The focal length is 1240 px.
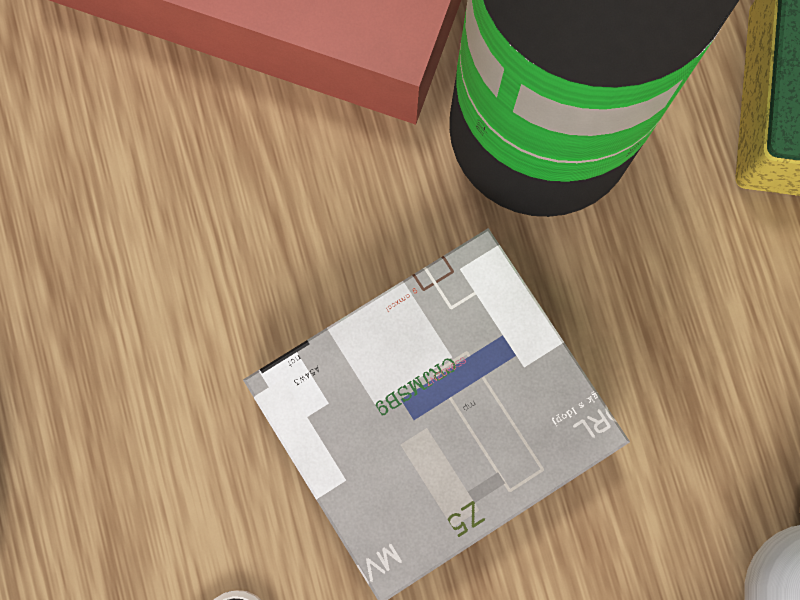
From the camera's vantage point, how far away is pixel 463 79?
33.8 centimetres

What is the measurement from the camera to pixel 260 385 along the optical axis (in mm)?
352

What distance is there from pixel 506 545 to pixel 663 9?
0.18 metres

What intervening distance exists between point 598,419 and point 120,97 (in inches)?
7.15

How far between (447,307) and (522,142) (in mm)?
55

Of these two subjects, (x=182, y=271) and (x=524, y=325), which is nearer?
(x=524, y=325)

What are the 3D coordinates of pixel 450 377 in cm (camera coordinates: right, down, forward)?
(1.4, 2.2, 35.3)

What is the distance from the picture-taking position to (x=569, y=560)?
37.2cm

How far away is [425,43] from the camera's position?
36.6 centimetres

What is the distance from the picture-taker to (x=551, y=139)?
319 millimetres

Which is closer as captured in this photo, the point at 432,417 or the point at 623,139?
the point at 623,139

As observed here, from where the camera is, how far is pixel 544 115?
30.4cm

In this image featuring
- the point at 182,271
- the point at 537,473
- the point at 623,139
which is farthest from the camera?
the point at 182,271

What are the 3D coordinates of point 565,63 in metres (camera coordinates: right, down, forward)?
(0.036, -0.052, 0.271)

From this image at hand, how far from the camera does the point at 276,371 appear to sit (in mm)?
353

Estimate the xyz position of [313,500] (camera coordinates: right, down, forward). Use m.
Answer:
(-0.026, 0.060, 0.374)

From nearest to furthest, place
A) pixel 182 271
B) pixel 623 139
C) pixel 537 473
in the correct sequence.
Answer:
pixel 623 139
pixel 537 473
pixel 182 271

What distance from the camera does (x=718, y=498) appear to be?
14.80 inches

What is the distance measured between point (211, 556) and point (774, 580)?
0.531 feet

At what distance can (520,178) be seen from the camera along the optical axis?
35.8 cm

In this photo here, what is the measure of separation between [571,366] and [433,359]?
39 mm

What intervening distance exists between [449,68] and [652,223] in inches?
3.22

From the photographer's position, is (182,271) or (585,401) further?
(182,271)
